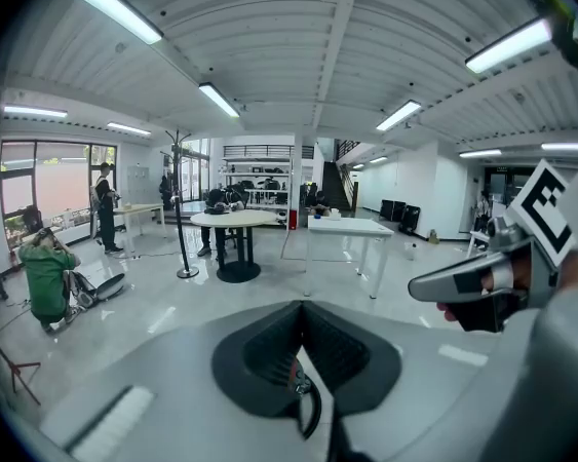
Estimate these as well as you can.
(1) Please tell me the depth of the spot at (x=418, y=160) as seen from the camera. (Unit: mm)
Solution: 3332
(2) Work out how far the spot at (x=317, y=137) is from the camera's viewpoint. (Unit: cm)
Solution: 368.5
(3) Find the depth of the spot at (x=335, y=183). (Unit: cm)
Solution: 580.8
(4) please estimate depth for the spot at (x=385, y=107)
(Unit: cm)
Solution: 205.7
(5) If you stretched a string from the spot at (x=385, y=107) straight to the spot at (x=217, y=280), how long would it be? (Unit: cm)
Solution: 381.5
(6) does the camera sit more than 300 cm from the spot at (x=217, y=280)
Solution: no
